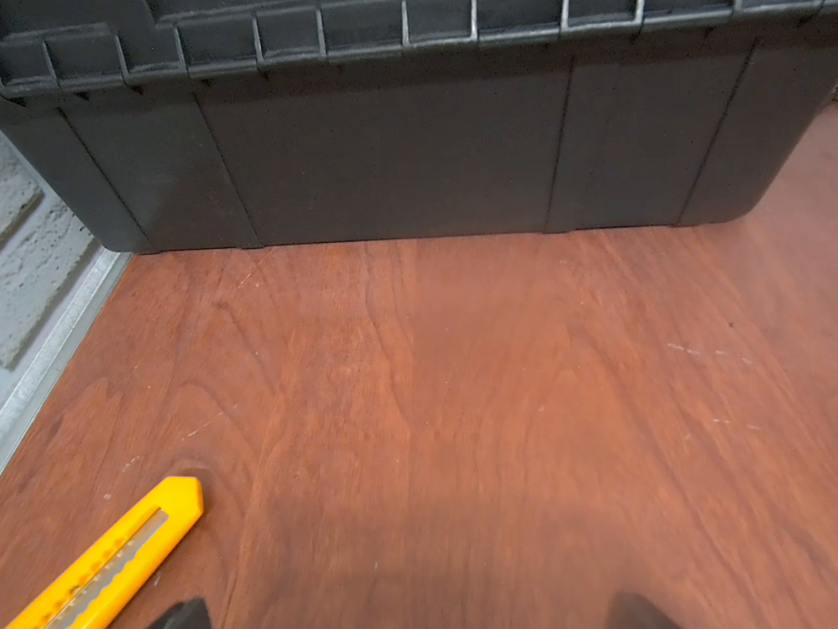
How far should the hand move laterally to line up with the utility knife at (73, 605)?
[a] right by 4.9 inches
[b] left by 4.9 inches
b
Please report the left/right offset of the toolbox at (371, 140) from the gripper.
left by 0.8 inches
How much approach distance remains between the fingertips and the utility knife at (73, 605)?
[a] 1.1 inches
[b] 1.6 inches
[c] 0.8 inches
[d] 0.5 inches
b
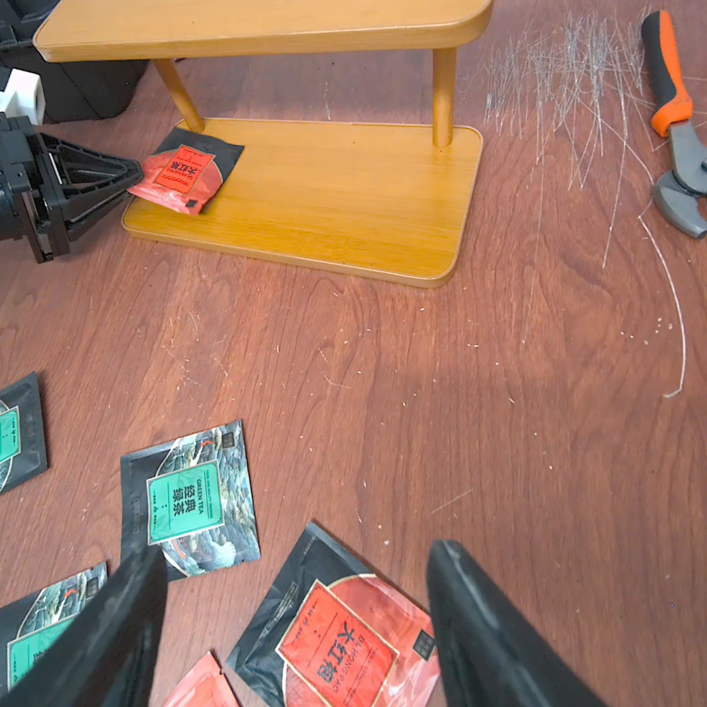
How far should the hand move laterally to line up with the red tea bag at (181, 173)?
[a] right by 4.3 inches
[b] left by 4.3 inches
b
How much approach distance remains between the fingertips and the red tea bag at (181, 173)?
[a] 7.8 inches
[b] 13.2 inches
b
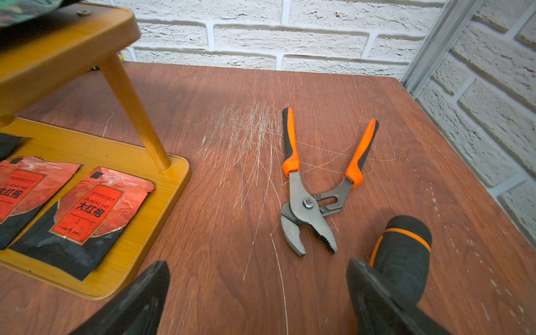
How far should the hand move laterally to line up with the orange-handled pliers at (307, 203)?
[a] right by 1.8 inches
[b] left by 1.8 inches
a
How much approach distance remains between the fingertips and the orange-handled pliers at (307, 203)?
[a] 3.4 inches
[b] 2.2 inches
a
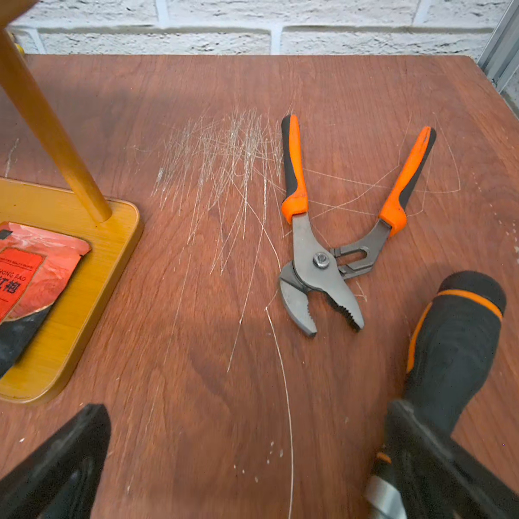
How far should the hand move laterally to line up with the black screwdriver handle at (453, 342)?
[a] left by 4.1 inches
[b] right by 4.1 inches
b
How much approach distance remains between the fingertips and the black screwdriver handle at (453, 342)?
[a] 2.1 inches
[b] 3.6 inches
a
